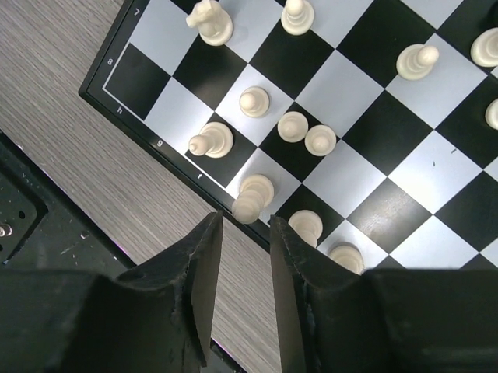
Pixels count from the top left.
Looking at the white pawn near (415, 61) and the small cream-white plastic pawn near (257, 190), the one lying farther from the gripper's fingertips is the white pawn.
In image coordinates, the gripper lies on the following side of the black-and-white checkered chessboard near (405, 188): left.
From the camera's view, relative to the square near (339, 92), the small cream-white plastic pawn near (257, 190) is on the left.
